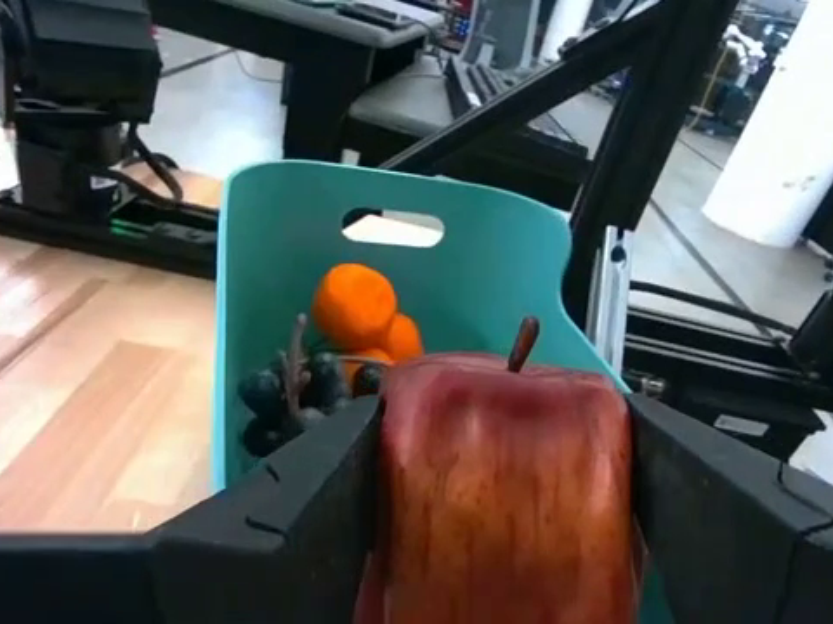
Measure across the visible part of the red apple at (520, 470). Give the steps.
Real span ≈ 4.1 cm
Edge pixels: (380, 470), (630, 470)
Span in the image = 630 - 380 = 250 px
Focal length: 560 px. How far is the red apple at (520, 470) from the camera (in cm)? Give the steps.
Distance = focal length * real span / span in the image = 560 * 4.1 / 250 = 9.2 cm
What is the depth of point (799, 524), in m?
0.06
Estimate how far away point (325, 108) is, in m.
0.67
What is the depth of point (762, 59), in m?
4.52
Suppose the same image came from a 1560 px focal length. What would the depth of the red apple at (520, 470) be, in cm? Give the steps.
Distance = focal length * real span / span in the image = 1560 * 4.1 / 250 = 25.6 cm
